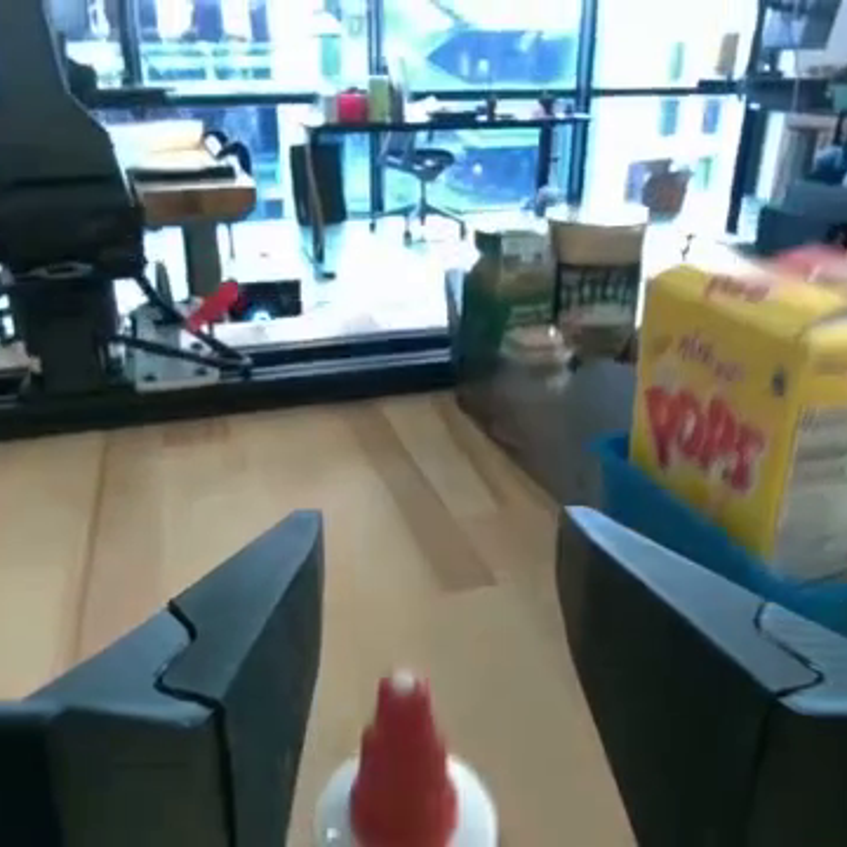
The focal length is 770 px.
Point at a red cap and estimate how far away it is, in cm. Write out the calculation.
Position in the image: (401, 789)
Endpoints: (361, 758), (445, 758)
Apparent size = 445 - 361 = 84 px
Physical size ≈ 1.0 cm
Distance from the camera = focal length * physical size / apparent size = 770 * 1.0 / 84 = 9.2 cm
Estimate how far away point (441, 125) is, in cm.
341.2
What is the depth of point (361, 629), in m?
0.29
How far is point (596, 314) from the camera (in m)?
0.44
